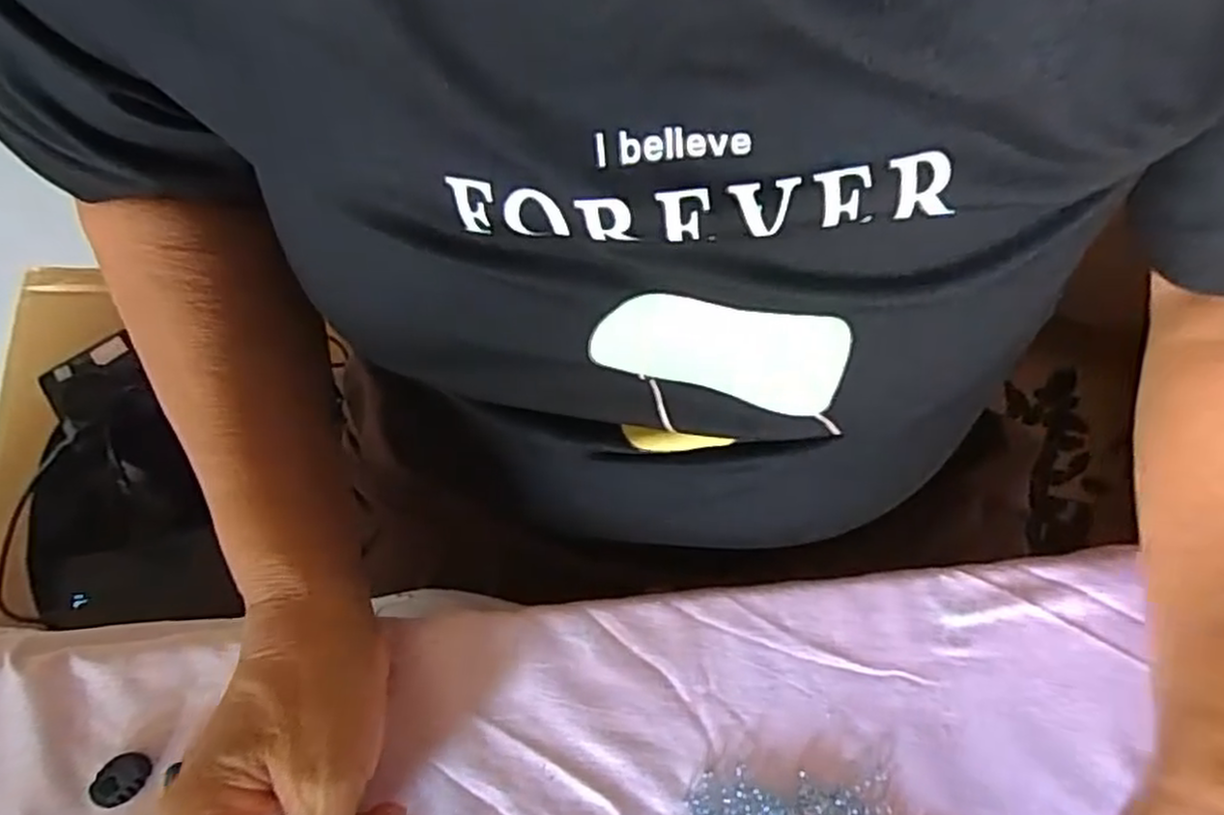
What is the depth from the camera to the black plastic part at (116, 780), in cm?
30.0
